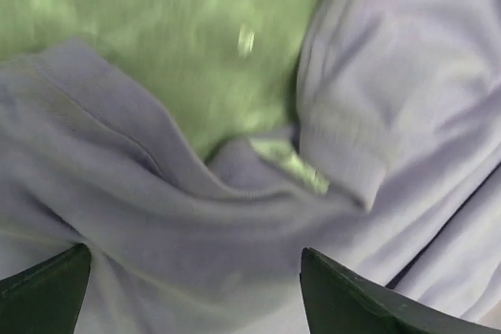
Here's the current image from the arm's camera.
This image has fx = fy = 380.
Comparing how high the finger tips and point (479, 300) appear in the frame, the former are higher.
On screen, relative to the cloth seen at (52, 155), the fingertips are lower.
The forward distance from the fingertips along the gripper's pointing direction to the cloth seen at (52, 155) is 1 cm.
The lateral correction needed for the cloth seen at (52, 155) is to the left.
